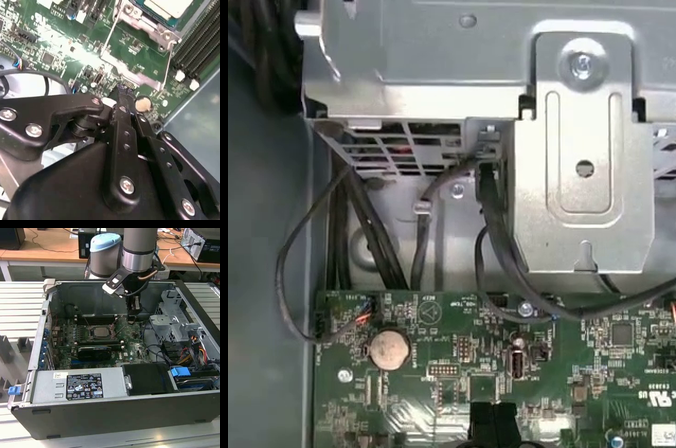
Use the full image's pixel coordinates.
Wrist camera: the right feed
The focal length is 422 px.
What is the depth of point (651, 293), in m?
0.214
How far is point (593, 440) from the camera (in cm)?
22.0
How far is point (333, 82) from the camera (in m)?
0.145
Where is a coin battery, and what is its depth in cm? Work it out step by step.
Pixel: (387, 349)
Edges: (374, 364), (402, 336)
Size in pixels = √((402 - 374)² + (364 - 336)²) = 40 px
True size ≈ 2.0 cm
Distance = focal length · true size / size in pixels = 422 · 2.0 / 40 = 21.1 cm
